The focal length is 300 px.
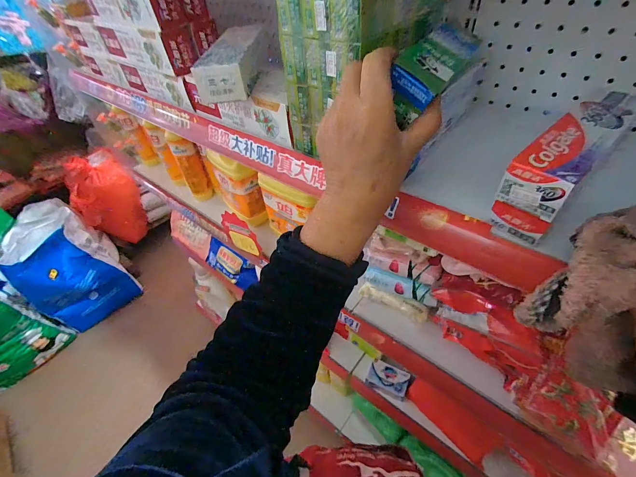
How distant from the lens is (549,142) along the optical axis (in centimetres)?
24.9

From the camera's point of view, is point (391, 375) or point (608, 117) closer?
point (608, 117)

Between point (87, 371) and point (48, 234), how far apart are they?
82.7 centimetres

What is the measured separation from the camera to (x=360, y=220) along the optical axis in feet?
0.809

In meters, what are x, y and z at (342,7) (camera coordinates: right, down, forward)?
(0.021, -0.192, 0.248)

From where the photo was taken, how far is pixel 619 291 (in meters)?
0.161

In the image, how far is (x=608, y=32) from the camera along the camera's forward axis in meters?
0.350

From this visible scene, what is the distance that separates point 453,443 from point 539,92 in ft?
2.286

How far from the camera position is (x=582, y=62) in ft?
1.244

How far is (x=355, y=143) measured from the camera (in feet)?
0.734

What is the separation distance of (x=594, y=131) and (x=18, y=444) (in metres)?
2.323

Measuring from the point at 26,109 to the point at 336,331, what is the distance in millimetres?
1909

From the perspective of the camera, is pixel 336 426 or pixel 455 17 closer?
pixel 455 17

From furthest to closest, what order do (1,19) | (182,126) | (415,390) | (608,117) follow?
(1,19) → (415,390) → (182,126) → (608,117)

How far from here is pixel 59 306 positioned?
1.409m

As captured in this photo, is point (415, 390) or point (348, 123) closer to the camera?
point (348, 123)

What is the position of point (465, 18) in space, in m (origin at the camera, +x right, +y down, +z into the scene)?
(0.209, -0.312, 0.422)

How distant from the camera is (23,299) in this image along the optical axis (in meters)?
1.362

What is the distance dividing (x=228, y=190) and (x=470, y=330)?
56.2 cm

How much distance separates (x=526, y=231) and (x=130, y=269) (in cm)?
193.5

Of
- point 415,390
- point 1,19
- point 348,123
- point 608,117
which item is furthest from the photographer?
point 1,19

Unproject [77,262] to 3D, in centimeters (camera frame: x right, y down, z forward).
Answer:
(-113.4, 11.3, 140.3)

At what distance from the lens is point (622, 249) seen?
175mm
